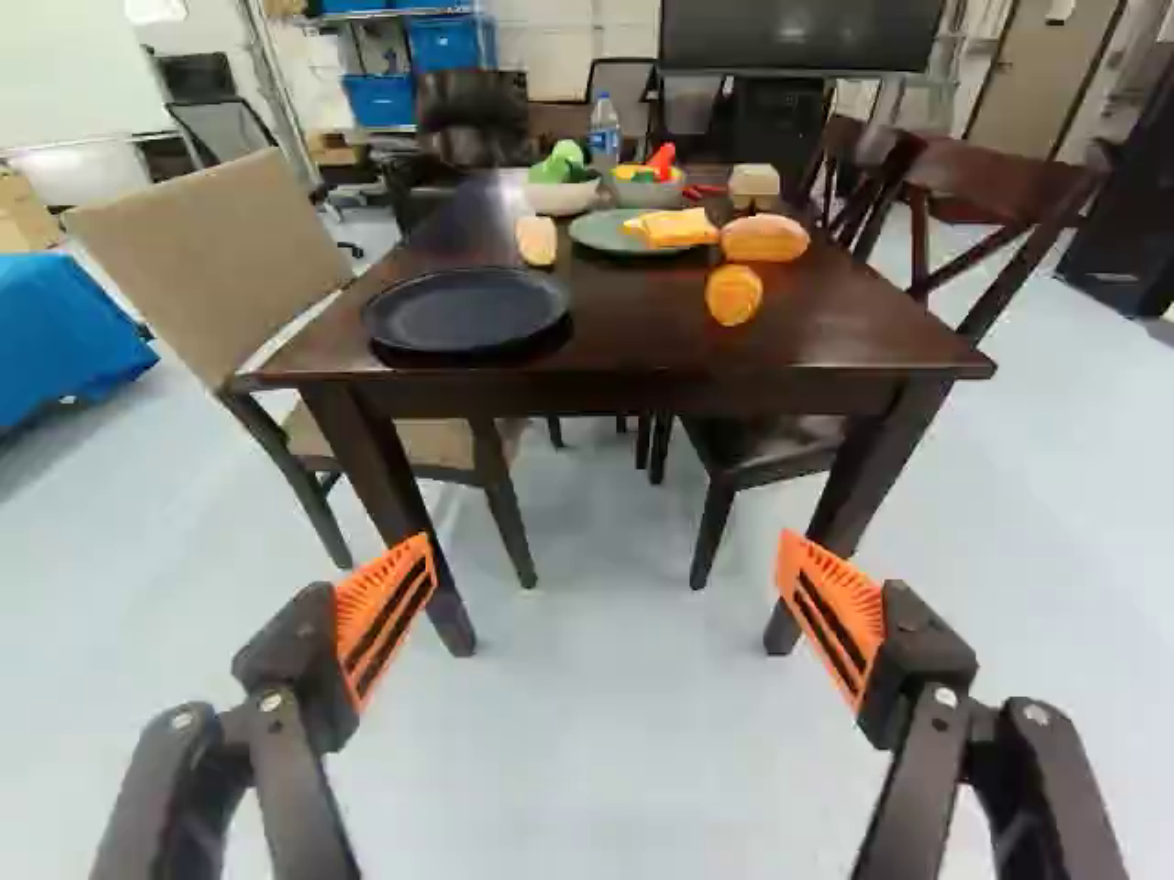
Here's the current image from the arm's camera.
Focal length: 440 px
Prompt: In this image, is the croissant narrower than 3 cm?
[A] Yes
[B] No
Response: B

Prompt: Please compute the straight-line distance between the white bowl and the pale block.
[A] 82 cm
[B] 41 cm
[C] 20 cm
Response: B

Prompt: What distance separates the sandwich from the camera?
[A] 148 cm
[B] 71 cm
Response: B

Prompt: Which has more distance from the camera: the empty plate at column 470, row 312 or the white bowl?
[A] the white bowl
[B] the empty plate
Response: A

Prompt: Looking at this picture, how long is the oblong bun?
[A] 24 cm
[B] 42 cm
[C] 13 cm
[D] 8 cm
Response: C

